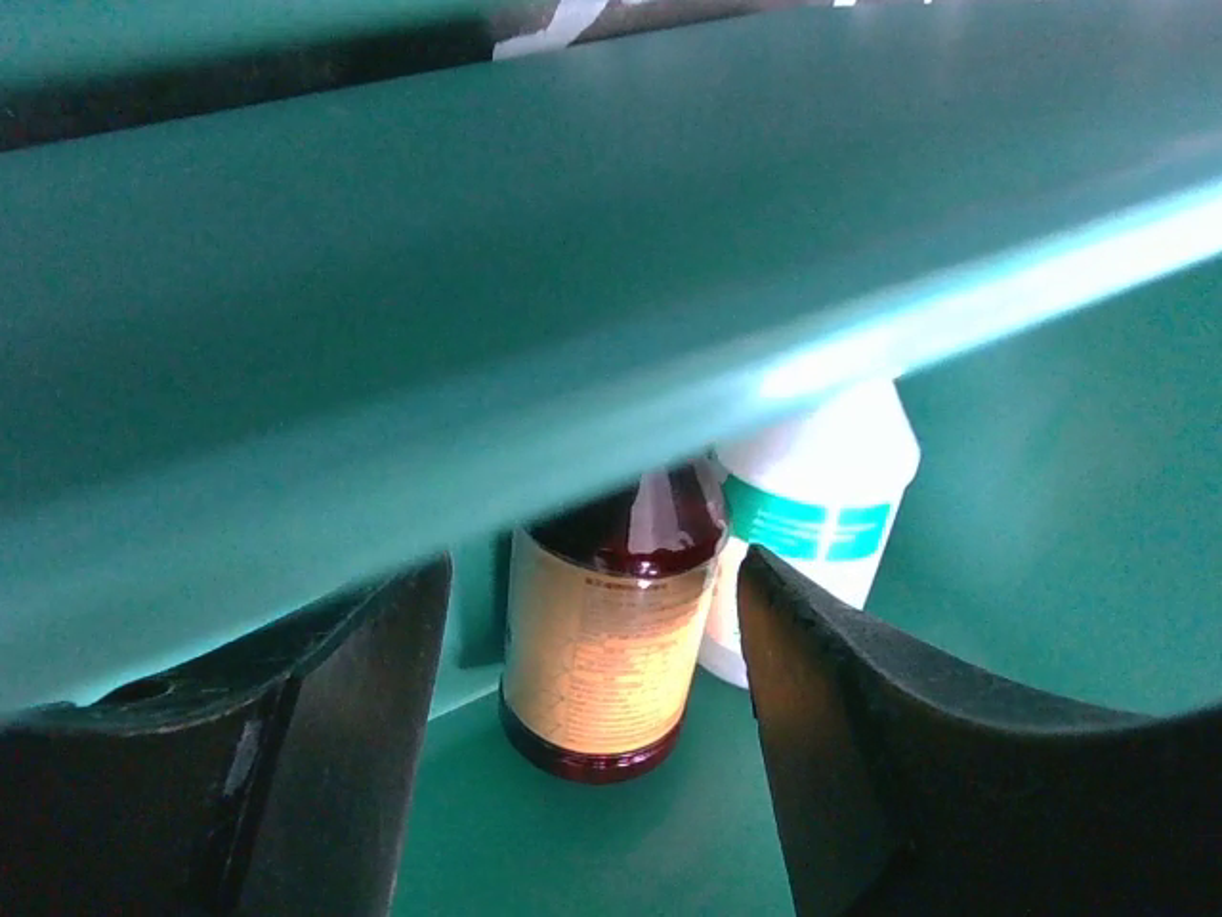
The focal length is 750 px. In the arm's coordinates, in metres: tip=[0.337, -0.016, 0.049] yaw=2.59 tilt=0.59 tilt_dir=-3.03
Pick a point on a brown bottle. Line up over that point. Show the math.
Brown bottle: at (613, 577)
Going straight down, the gripper lands at: (588, 558)
Offset right in the image ≈ 0.000 m
Offset up in the image ≈ 0.002 m
Image right, in the arm's axes = (cos(yaw), sin(yaw)) = (cos(2.59), sin(2.59)) = (-0.852, 0.524)
Image up, in the arm's axes = (-sin(yaw), cos(yaw)) = (-0.524, -0.852)
Move = offset right * image right + offset up * image up = 0.000 * (-0.852, 0.524) + 0.002 * (-0.524, -0.852) = (-0.001, -0.002) m
Target = tip + move = (0.337, -0.016) + (-0.001, -0.002) = (0.336, -0.018) m
Length of the move = sqrt((-0.001)^2 + (-0.002)^2) = 0.002 m
Lined up already (within 0.02 m)? 0.002 < 0.02, so yes
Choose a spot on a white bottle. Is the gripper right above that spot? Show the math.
White bottle: at (816, 482)
Going straight down, the gripper lands at: (588, 558)
Offset right in the image ≈ 0.048 m
Offset up in the image ≈ 0.010 m
Image right, in the arm's axes = (cos(yaw), sin(yaw)) = (cos(2.59), sin(2.59)) = (-0.852, 0.524)
Image up, in the arm's axes = (-sin(yaw), cos(yaw)) = (-0.524, -0.852)
Move = offset right * image right + offset up * image up = 0.048 * (-0.852, 0.524) + 0.010 * (-0.524, -0.852) = (-0.046, 0.017) m
Target = tip + move = (0.337, -0.016) + (-0.046, 0.017) = (0.291, 0.001) m
Length of the move = sqrt((-0.046)^2 + 0.017^2) = 0.049 m
Lined up (within 0.02 m)? 0.049 >= 0.02, so no
